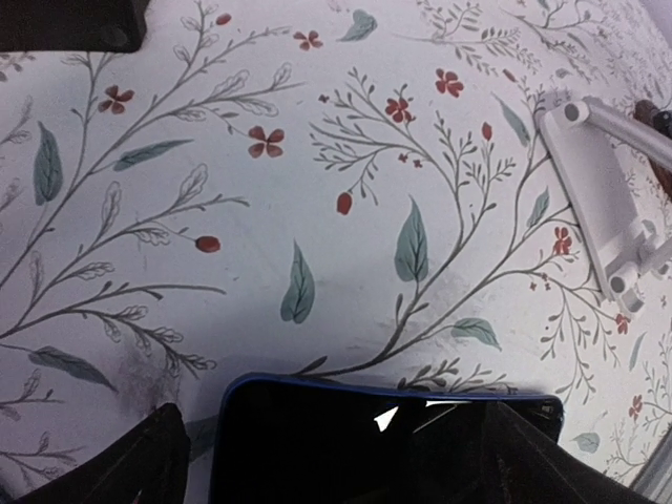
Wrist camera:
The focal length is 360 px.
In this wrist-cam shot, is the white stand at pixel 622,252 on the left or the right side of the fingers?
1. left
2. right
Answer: 2.
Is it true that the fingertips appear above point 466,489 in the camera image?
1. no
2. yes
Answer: 2.
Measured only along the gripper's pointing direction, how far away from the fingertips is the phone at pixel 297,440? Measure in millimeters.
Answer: 6mm
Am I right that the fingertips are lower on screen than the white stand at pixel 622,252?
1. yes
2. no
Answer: 1.
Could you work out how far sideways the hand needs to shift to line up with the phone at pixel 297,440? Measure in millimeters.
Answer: left by 12mm
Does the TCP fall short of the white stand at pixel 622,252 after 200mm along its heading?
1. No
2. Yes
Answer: 1.
